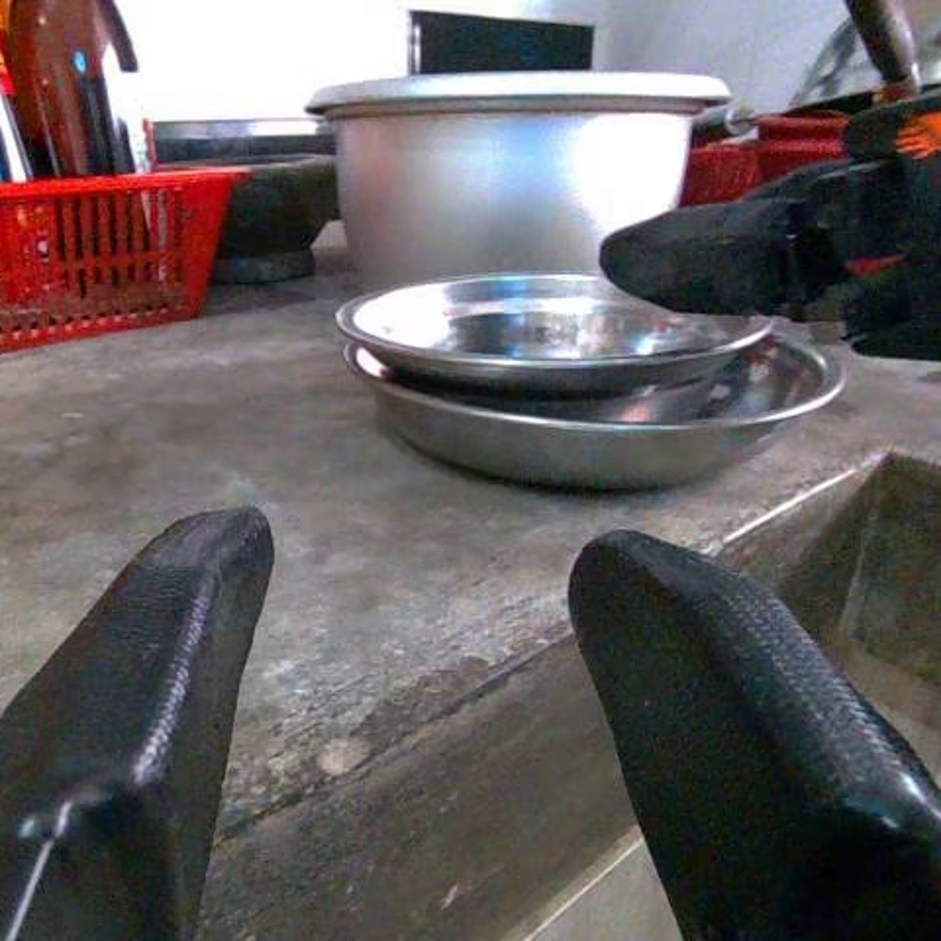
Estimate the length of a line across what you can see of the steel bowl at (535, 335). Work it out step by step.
Physical size ≈ 13.2 cm
Endpoints: (346, 335), (767, 335)
Size in pixels = 767 - 346 = 421 px
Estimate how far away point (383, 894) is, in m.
0.165
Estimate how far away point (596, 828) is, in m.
0.223
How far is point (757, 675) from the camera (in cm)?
6.5
